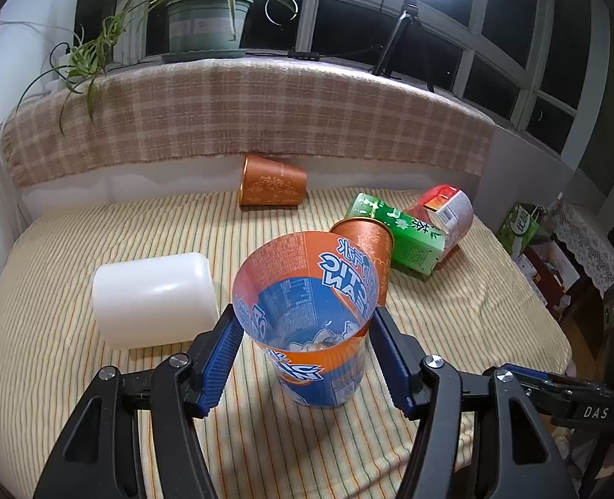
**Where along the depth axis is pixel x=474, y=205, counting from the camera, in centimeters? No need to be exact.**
55

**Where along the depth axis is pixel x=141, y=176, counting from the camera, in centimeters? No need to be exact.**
31

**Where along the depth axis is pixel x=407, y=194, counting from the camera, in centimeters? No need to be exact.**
44

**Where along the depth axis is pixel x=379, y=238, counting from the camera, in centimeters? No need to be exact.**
24

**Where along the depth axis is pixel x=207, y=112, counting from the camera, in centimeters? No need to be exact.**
28

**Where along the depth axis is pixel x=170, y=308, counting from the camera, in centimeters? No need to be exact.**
16

